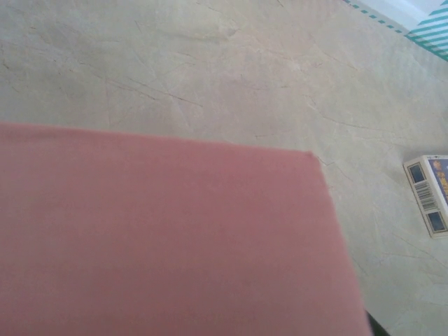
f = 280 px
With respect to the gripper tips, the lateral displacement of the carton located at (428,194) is 15.2 centimeters right.
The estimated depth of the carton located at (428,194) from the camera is 20.1 centimeters.
